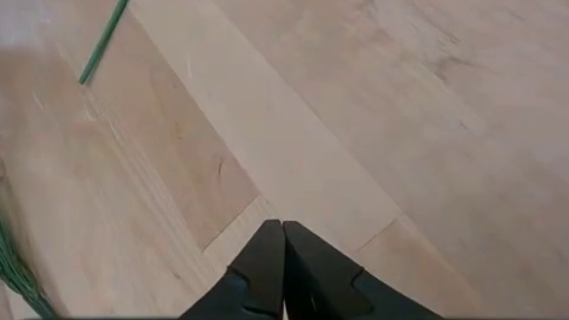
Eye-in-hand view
How far back from the lens is point (146, 214)? Give it in inches.
Answer:
Roughly 9.2 inches.
For the log: distance between point (146, 39) and point (146, 214)? Give it in inches.
Answer:
It's about 4.7 inches.
how far away is point (248, 141) from the camera in this shot
Give it in inches.
Answer:
Close to 8.2 inches.
How far into the scene is point (538, 267), counting from the camera? Give it in inches.
Answer:
Depth: 5.6 inches.
Estimate, in the real 3D scene, the distance from point (360, 275) to point (342, 150). Give it in inches.
Answer:
Close to 4.4 inches.
